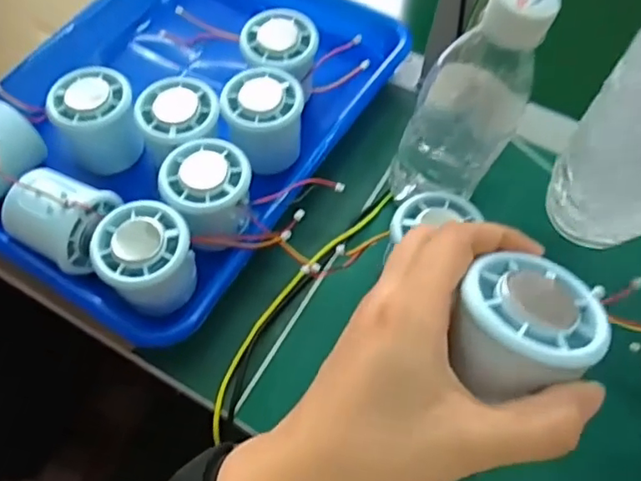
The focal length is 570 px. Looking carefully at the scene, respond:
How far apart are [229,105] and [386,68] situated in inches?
5.22

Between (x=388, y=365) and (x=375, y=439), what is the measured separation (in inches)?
1.06

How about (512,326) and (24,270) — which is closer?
(512,326)

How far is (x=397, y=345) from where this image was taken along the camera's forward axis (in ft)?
0.701

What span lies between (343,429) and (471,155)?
223mm

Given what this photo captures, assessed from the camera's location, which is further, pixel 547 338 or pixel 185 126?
pixel 185 126

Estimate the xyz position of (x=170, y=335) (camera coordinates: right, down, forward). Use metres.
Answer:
(-0.091, 0.058, 0.345)

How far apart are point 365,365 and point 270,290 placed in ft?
0.619

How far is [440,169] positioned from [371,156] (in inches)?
3.22

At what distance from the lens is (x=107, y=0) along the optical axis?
1.537 ft

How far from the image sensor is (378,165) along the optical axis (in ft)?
1.462

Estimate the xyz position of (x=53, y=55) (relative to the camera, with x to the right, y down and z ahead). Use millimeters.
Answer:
(-210, -146, 445)

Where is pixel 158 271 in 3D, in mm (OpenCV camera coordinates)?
(-92, 18, 325)

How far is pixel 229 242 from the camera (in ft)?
1.199

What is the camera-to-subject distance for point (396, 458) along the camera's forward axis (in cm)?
20.6

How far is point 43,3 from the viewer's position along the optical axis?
2.126 ft

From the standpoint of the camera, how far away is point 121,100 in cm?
38.7

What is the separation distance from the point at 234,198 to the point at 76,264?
107 mm

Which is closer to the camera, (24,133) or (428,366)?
(428,366)

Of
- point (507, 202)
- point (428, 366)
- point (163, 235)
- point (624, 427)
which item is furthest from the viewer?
point (507, 202)

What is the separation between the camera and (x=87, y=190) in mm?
354

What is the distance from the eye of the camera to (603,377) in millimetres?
385

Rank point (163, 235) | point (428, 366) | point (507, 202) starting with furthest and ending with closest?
point (507, 202) > point (163, 235) > point (428, 366)
